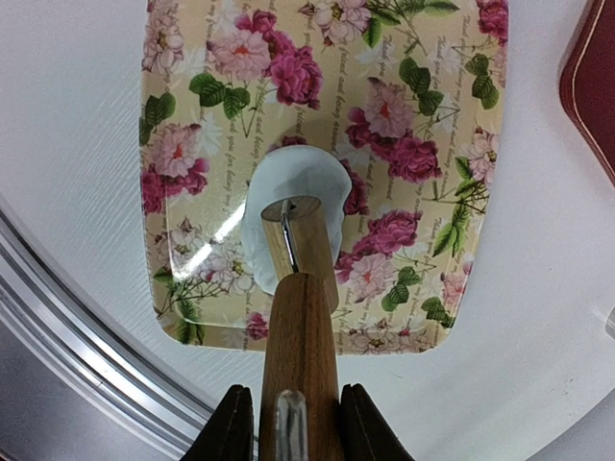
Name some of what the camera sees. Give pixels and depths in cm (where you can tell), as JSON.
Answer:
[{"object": "flowered tray", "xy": [432, 289], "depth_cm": 22.5}, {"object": "dark red tray", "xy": [591, 86]}, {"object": "roller", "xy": [300, 260], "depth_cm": 14.2}]

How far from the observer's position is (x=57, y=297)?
0.695 ft

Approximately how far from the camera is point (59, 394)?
0.24m

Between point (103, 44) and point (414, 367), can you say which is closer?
point (103, 44)

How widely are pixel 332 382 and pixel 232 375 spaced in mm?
186

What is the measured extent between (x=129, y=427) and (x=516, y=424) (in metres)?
0.45

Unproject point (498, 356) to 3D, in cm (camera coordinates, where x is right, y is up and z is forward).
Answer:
(18.6, -11.9, 25.9)

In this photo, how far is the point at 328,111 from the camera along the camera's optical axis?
0.593 feet

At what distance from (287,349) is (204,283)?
13.2cm

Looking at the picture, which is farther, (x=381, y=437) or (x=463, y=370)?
(x=463, y=370)

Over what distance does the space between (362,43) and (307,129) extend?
0.06 meters

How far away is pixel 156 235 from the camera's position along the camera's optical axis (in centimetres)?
20.2

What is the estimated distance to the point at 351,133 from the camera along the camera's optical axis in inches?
7.29

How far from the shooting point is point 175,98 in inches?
6.84

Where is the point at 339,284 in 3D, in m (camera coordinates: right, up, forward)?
(0.026, -0.036, 0.219)

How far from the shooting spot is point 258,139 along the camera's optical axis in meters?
0.18

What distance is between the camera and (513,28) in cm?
16.4

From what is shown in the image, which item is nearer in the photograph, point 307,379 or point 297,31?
point 307,379
